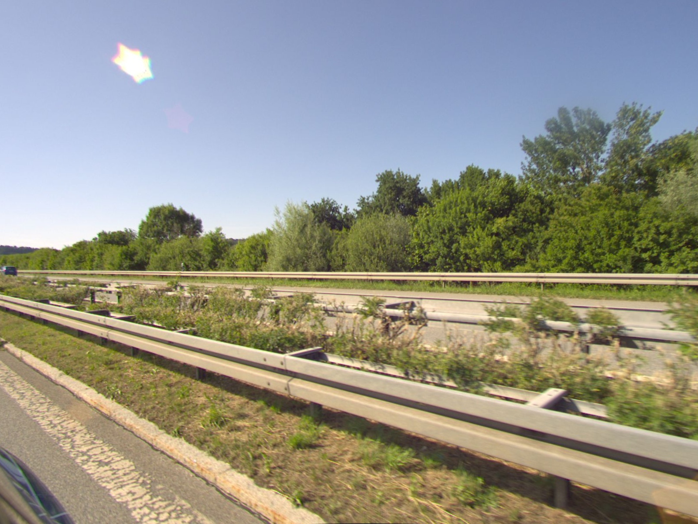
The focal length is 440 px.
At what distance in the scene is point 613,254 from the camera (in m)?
15.6

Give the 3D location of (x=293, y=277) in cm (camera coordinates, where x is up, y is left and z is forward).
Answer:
(-81, 306, 2444)

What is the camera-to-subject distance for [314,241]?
27.6 meters

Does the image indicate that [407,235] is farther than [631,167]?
No

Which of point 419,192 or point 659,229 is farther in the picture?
point 419,192

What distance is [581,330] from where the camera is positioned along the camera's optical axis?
3205 mm

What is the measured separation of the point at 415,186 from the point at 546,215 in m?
20.9

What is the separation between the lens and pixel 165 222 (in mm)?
75442

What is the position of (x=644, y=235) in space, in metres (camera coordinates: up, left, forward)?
(0.94, -10.68, 15.25)

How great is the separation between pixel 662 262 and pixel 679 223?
4.66 ft

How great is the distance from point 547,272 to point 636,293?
4938mm

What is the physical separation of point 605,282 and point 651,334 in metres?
12.1

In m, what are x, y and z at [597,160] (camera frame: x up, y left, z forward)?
(7.10, -17.98, 30.64)

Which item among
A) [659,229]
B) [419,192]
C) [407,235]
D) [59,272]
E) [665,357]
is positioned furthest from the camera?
[59,272]

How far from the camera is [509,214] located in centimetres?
2069

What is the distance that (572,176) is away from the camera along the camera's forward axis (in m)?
30.3

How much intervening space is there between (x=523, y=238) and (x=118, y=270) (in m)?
49.4

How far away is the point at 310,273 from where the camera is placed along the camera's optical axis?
2689 centimetres

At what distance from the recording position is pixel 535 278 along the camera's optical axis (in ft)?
48.9

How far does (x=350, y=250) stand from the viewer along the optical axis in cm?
2570

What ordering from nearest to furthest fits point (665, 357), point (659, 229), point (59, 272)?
1. point (665, 357)
2. point (659, 229)
3. point (59, 272)

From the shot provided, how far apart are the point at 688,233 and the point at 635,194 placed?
8.86ft

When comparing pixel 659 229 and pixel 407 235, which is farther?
pixel 407 235
